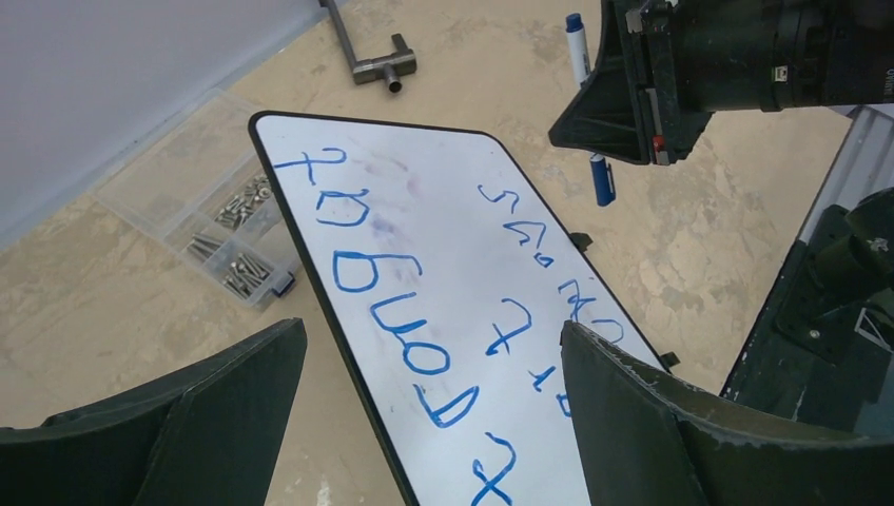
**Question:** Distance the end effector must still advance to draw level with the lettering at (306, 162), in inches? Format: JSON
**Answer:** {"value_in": 8.5}

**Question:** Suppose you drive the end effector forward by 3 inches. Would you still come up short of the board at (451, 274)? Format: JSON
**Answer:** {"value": true}

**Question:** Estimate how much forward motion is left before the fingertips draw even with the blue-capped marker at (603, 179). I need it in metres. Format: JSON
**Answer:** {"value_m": 0.184}

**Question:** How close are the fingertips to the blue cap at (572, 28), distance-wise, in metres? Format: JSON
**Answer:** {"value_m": 0.215}

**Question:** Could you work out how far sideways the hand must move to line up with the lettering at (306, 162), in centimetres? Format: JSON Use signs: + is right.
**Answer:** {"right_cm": -11.0}

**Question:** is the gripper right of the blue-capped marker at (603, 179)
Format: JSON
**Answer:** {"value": false}

